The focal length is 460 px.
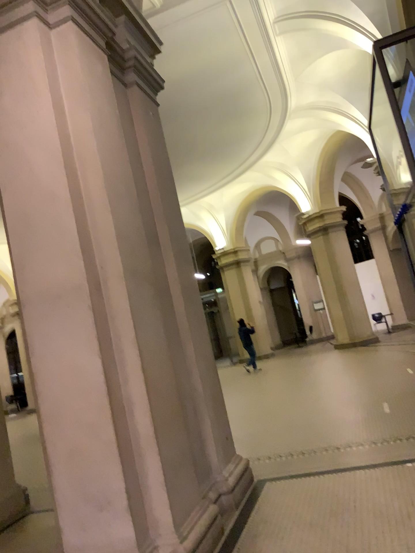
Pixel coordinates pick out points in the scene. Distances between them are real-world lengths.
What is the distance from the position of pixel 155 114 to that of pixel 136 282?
7.43ft

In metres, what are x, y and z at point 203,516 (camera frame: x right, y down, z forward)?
(-0.02, 1.67, 3.14)

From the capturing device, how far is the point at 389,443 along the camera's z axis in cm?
469

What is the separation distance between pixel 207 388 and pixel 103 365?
1515mm

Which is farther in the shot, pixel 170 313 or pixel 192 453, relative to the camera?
pixel 170 313

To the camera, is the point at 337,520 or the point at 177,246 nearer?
the point at 337,520

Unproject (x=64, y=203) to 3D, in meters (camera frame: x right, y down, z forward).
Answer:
(-0.96, -0.46, 3.14)

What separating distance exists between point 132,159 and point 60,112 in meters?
0.75

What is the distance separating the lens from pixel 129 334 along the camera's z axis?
3100 millimetres

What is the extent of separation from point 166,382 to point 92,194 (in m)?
1.45

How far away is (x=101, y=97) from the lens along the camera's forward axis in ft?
11.6

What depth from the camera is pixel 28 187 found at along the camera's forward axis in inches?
127

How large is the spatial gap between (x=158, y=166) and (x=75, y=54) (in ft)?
4.24

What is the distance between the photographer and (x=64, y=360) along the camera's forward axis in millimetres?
3053

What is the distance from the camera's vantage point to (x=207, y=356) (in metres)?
4.41

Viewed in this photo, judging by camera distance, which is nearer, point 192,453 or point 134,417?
point 134,417

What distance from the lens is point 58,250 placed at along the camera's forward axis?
312 centimetres

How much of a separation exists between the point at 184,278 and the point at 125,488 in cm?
191

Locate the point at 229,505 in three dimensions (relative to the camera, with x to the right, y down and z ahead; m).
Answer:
(0.18, 1.82, 3.57)

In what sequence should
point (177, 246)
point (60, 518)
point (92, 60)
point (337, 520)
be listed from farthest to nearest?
point (177, 246) > point (92, 60) > point (337, 520) > point (60, 518)

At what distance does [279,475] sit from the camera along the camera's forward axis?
14.4 feet

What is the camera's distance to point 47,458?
3072 mm

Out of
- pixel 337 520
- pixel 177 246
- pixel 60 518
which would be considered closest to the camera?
pixel 60 518
